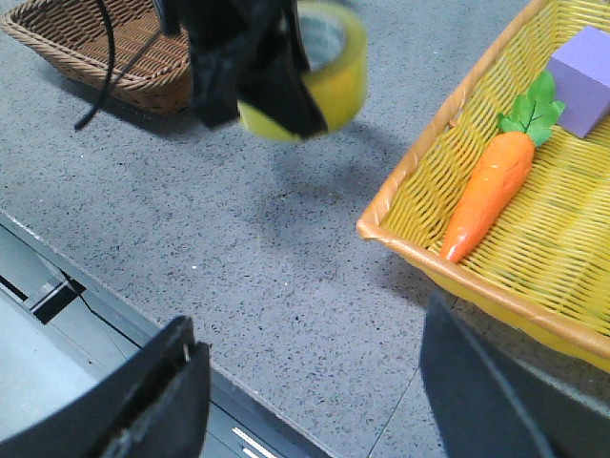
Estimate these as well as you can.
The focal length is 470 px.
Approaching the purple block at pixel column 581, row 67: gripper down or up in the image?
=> up
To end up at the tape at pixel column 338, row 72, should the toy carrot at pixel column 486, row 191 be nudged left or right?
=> left
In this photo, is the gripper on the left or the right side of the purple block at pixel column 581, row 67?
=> left
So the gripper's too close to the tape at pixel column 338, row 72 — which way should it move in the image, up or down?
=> down
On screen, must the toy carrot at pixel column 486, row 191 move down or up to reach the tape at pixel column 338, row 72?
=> up
